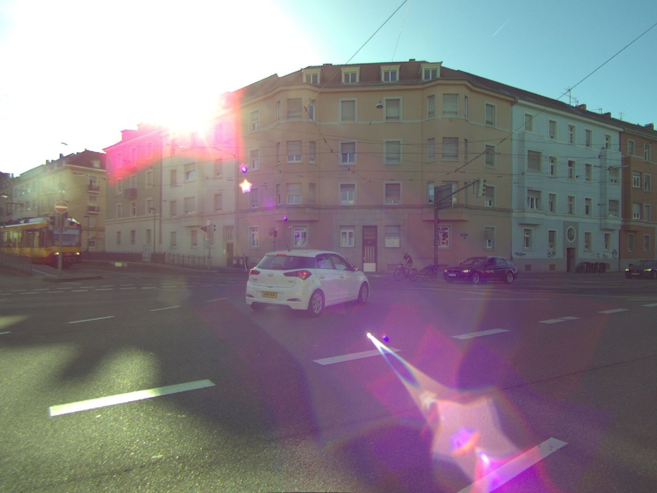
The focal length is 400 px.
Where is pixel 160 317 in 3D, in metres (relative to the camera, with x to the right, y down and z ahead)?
(-3.25, 1.31, 7.68)

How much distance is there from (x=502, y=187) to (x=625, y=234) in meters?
21.8

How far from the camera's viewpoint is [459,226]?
33.6m

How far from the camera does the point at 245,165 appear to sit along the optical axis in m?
36.8

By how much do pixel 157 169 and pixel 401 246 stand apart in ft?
99.8

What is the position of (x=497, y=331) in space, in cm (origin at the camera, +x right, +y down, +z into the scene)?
(299, 145, 729)

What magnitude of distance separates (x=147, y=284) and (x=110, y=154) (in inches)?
1893

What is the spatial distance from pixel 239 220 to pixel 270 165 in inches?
239

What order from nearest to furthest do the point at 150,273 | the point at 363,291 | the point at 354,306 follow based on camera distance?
the point at 354,306, the point at 363,291, the point at 150,273

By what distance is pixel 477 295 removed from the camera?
1285cm

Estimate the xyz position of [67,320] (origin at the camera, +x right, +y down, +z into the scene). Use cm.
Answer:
(-472, 129, 712)

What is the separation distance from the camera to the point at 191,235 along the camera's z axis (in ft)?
139

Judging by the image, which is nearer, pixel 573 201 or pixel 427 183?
pixel 427 183

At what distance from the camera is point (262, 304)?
9.63 meters

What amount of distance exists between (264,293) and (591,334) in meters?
6.17

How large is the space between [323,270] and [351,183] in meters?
25.5

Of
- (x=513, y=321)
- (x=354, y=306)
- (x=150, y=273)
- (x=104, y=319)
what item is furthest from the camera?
(x=150, y=273)

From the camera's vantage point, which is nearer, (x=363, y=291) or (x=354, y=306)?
(x=354, y=306)

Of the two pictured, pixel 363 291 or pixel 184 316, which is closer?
pixel 184 316

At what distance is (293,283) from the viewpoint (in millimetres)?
8511

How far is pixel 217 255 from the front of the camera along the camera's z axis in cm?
3925

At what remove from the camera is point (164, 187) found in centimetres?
4538

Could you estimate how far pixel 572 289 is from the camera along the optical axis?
15600mm
